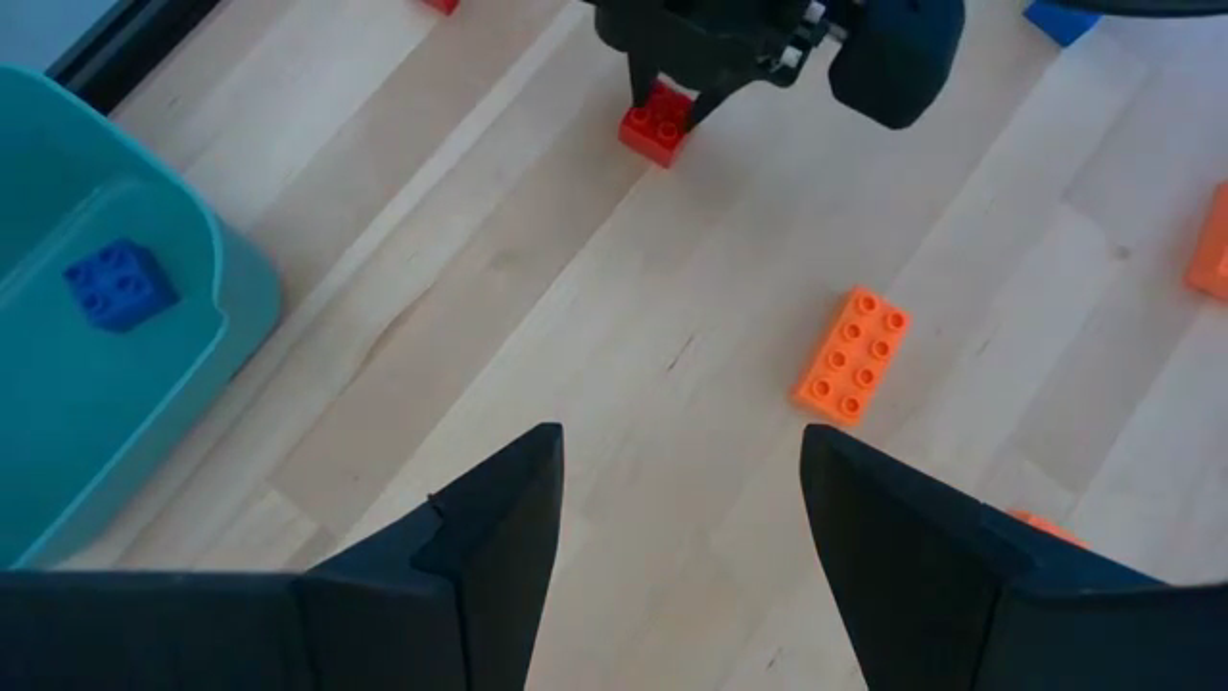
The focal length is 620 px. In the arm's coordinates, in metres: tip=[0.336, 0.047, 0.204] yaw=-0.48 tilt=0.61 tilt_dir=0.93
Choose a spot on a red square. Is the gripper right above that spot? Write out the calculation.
Red square: pixel (655, 123)
Going straight down, the gripper lands at: (595, 495)
Gap right in the picture ≈ 0.026 m
Gap up in the picture ≈ 0.186 m
Picture right, in the arm's axes = (cos(yaw), sin(yaw)) = (cos(-0.48), sin(-0.48)) = (0.887, -0.462)
Picture up, in the arm's axes = (-sin(yaw), cos(yaw)) = (0.462, 0.887)
Move = gap right · picture right + gap up · picture up = 0.026 · (0.887, -0.462) + 0.186 · (0.462, 0.887) = (0.109, 0.153) m
Target = tip + move = (0.336, 0.047) + (0.109, 0.153) = (0.445, 0.200) m
Distance to move = √(0.109² + 0.153²) = 0.188 m
Lined up (within 0.02 m)? 0.188 ≥ 0.02, so no
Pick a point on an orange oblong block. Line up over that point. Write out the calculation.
Orange oblong block: pixel (854, 354)
Going straight down, the gripper lands at: (595, 495)
Gap right in the picture ≈ 0.124 m
Gap up in the picture ≈ 0.067 m
Picture right, in the arm's axes = (cos(yaw), sin(yaw)) = (cos(-0.48), sin(-0.48)) = (0.887, -0.462)
Picture up, in the arm's axes = (-sin(yaw), cos(yaw)) = (0.462, 0.887)
Move = gap right · picture right + gap up · picture up = 0.124 · (0.887, -0.462) + 0.067 · (0.462, 0.887) = (0.141, 0.002) m
Target = tip + move = (0.336, 0.047) + (0.141, 0.002) = (0.477, 0.049) m
Distance to move = √(0.141² + 0.002²) = 0.141 m
Lined up before the move (within 0.02 m)? 0.141 ≥ 0.02, so no
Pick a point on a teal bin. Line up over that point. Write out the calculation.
Teal bin: pixel (108, 392)
Going straight down, the gripper lands at: (595, 495)
Gap right in the picture ≈ -0.241 m
Gap up in the picture ≈ 0.047 m
Picture right, in the arm's axes = (cos(yaw), sin(yaw)) = (cos(-0.48), sin(-0.48)) = (0.887, -0.462)
Picture up, in the arm's axes = (-sin(yaw), cos(yaw)) = (0.462, 0.887)
Move = gap right · picture right + gap up · picture up = -0.241 · (0.887, -0.462) + 0.047 · (0.462, 0.887) = (-0.192, 0.153) m
Target = tip + move = (0.336, 0.047) + (-0.192, 0.153) = (0.144, 0.200) m
Distance to move = √((-0.192)² + 0.153²) = 0.246 m
Lined up before the move (within 0.02 m)? 0.246 ≥ 0.02, so no
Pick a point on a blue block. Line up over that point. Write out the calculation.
Blue block: pixel (118, 279)
Going straight down, the gripper lands at: (595, 495)
Gap right in the picture ≈ -0.227 m
Gap up in the picture ≈ 0.095 m
Picture right, in the arm's axes = (cos(yaw), sin(yaw)) = (cos(-0.48), sin(-0.48)) = (0.887, -0.462)
Picture up, in the arm's axes = (-sin(yaw), cos(yaw)) = (0.462, 0.887)
Move = gap right · picture right + gap up · picture up = -0.227 · (0.887, -0.462) + 0.095 · (0.462, 0.887) = (-0.157, 0.189) m
Target = tip + move = (0.336, 0.047) + (-0.157, 0.189) = (0.179, 0.236) m
Distance to move = √((-0.157)² + 0.189²) = 0.246 m
Lined up before the move (within 0.02 m)? 0.246 ≥ 0.02, so no
